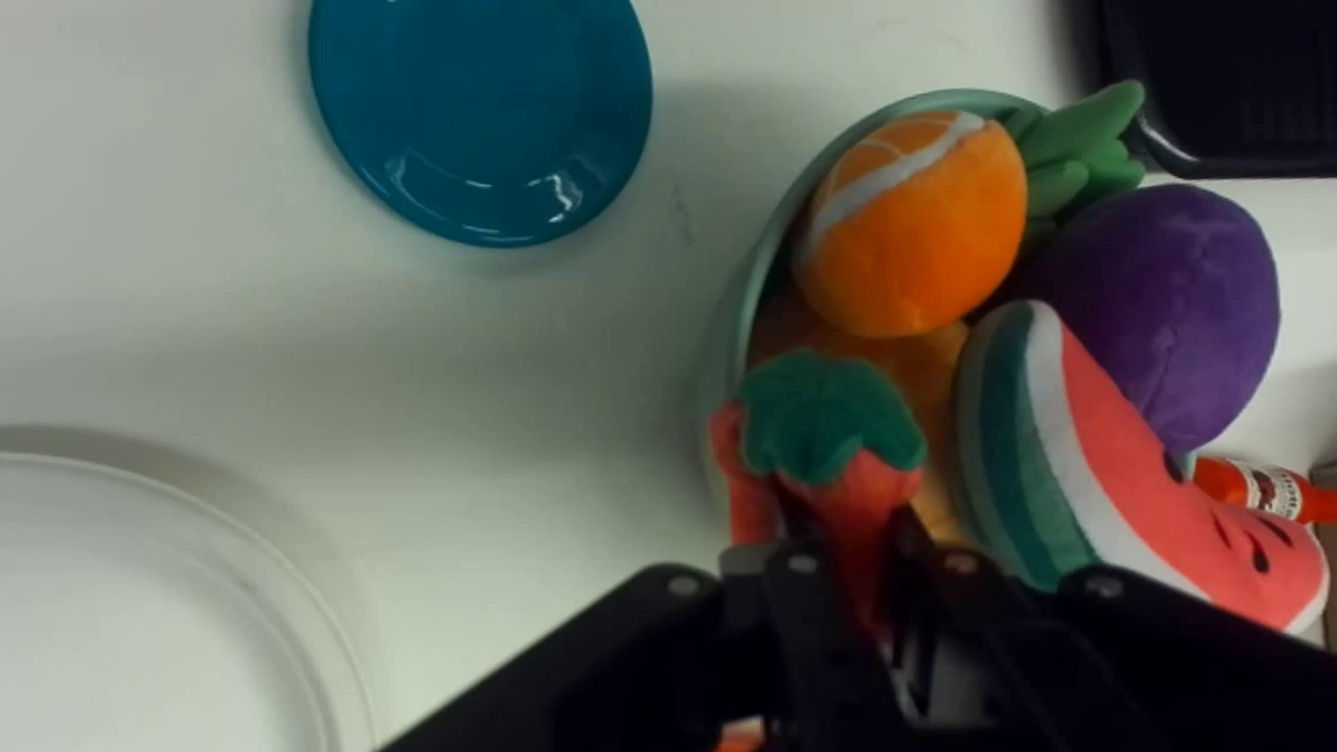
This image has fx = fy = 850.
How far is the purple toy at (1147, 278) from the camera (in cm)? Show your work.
True size: about 6.4 cm
Edges: (1077, 214), (1260, 382)
Size in pixels = sqrt((1260 - 1077)^2 + (382 - 214)^2) = 248 px
Depth = focal length * true size / size in pixels = 850 * 6.4 / 248 = 21.9 cm
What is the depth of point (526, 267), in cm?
26.0
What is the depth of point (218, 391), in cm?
22.5
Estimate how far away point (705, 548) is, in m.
0.29
